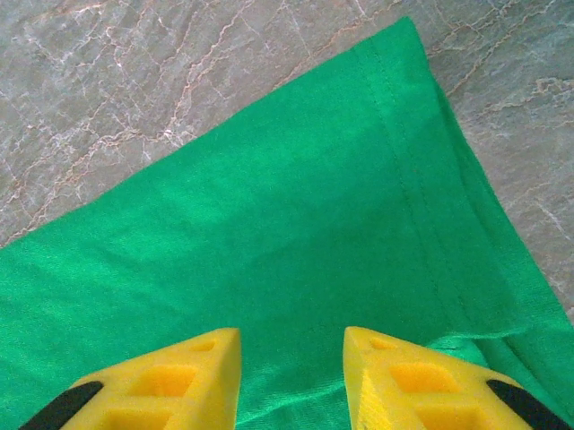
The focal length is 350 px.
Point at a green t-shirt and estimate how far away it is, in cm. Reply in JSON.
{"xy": [296, 225], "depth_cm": 13.7}
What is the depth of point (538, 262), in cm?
11.9
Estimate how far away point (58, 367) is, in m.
0.160
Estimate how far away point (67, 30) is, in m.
0.167
